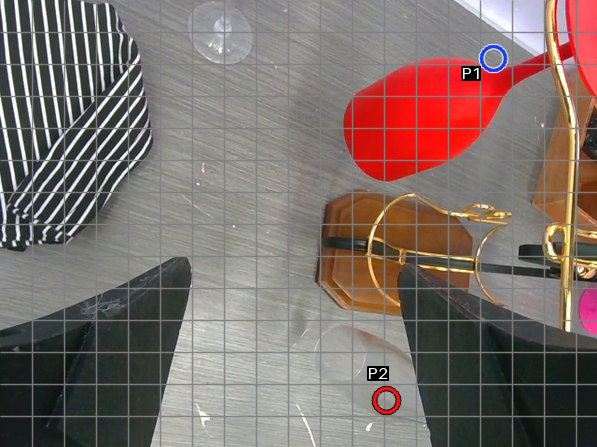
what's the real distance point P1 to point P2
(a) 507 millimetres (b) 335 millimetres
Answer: a
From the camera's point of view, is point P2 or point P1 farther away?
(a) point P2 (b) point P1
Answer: b
